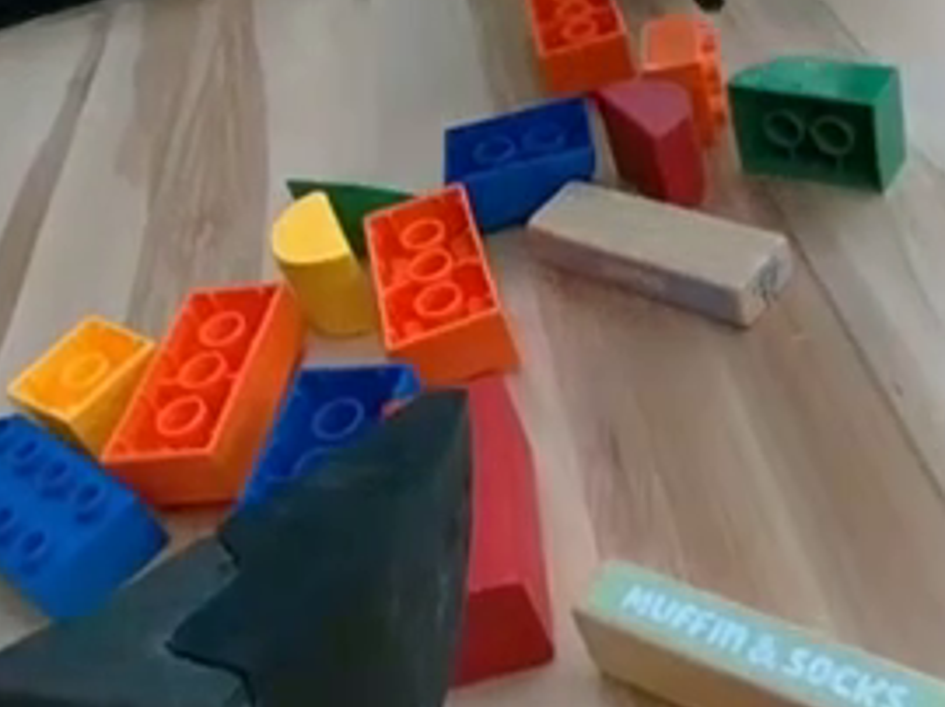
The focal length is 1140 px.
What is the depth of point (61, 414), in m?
0.30
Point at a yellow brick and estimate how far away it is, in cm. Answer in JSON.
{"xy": [75, 383], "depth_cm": 31.8}
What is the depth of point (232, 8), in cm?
54.9
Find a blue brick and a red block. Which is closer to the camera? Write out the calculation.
Blue brick: at (43, 516), depth ≈ 27.9 cm
Red block: at (505, 610), depth ≈ 22.8 cm
Depths: 22.8 < 27.9
Closer: red block
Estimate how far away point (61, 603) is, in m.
0.27
